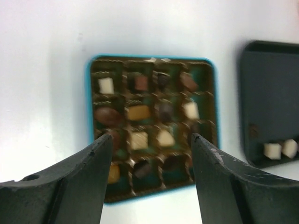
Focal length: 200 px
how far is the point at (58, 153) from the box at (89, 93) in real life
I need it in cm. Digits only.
10.1
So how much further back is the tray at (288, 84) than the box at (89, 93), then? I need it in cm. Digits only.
19.0
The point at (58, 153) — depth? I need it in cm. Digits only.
27.2
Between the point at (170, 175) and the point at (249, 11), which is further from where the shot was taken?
point at (249, 11)
